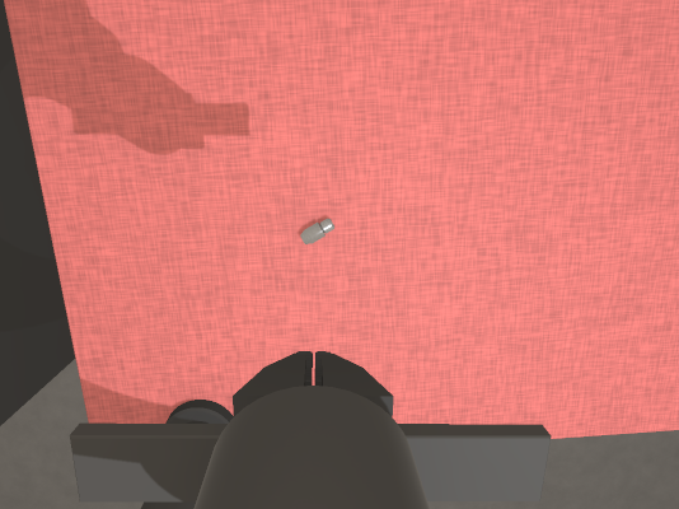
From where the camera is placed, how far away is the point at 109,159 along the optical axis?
17.38 inches

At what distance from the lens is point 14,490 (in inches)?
52.83

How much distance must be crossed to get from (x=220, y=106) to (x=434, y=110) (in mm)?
228

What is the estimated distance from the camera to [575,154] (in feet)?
1.579

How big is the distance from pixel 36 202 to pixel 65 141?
0.421 metres

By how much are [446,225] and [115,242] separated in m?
0.376

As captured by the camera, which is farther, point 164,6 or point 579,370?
point 579,370

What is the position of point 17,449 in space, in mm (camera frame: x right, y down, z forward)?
(-1028, 622, 1308)

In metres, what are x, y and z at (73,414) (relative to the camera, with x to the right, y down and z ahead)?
(-0.837, 0.500, 1.294)

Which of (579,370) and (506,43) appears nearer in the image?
(506,43)

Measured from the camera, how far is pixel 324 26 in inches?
16.85

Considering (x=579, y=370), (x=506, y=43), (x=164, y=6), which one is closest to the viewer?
(x=164, y=6)

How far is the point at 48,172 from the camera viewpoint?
43.9cm

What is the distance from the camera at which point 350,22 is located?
429 millimetres

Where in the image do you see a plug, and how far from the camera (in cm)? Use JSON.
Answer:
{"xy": [317, 232], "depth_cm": 46.1}

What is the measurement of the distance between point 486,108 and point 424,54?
8.9 cm

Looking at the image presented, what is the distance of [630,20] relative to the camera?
452 mm

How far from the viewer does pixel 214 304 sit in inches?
19.26
